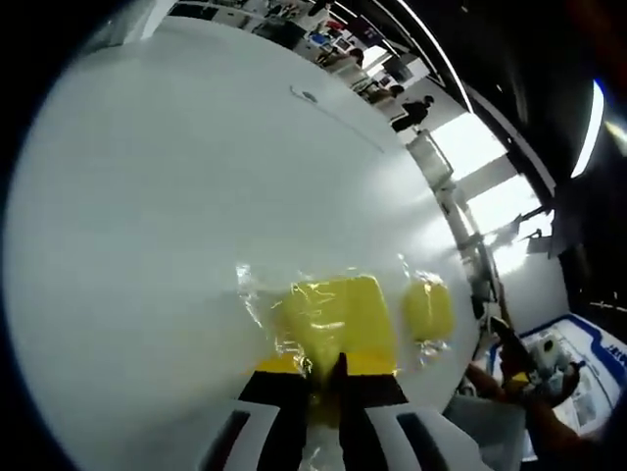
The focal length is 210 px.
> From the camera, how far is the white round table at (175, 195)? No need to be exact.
10cm
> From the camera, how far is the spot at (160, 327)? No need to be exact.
7cm
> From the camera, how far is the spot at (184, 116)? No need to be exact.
11cm
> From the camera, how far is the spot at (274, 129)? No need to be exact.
18cm
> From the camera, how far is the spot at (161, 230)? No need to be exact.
9cm
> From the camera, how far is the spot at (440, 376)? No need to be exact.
25cm
